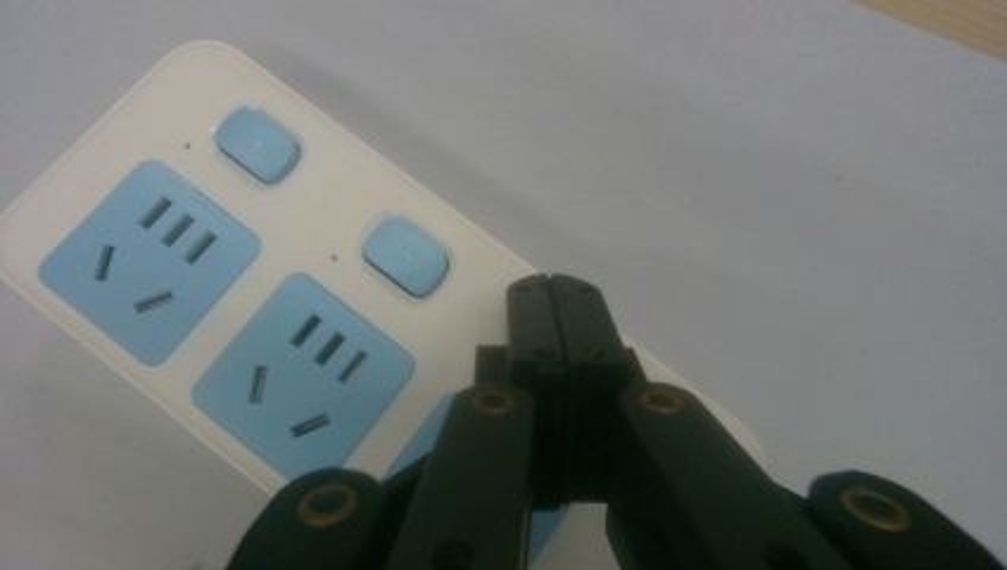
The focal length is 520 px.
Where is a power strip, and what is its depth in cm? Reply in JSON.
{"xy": [252, 267], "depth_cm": 10.9}
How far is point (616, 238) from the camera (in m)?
0.148
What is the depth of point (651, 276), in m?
0.146
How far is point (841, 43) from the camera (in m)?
0.164
